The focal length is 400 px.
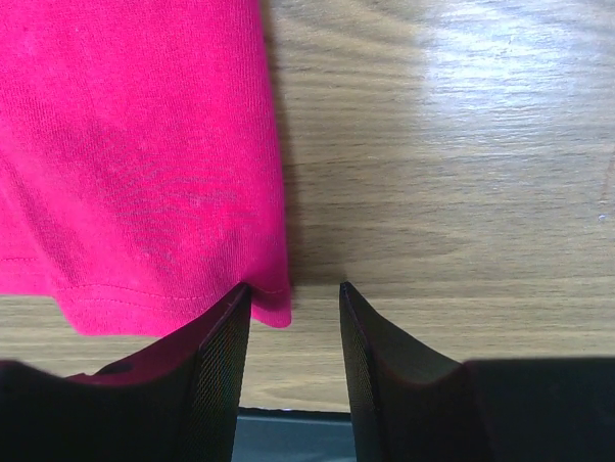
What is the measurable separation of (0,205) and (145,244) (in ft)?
0.173

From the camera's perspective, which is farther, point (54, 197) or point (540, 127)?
point (54, 197)

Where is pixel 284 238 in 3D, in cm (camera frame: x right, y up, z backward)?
(-0.8, -0.3, -13.6)

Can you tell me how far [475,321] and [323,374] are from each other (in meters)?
0.073

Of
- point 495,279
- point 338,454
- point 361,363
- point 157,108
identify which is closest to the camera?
point 361,363

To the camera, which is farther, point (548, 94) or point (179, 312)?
point (179, 312)

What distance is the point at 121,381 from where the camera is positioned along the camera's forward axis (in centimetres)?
6.3

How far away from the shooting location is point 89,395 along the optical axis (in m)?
0.044

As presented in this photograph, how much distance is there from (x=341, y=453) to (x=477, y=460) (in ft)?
0.725

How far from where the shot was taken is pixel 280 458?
24.0 cm

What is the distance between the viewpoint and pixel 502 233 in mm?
127

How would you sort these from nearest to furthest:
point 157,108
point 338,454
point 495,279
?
point 157,108, point 495,279, point 338,454

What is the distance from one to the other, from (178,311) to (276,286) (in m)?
0.041

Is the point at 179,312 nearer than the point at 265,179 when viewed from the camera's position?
No

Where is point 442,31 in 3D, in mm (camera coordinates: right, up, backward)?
(32, 47, -94)

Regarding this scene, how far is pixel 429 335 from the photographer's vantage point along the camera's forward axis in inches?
6.31

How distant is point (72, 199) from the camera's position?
5.16 inches

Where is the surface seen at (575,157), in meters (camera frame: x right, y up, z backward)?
(0.074, 0.020, -0.109)

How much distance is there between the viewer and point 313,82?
0.344ft

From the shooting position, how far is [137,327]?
0.533ft

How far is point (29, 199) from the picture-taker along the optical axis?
0.134m

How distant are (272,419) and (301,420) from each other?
16mm
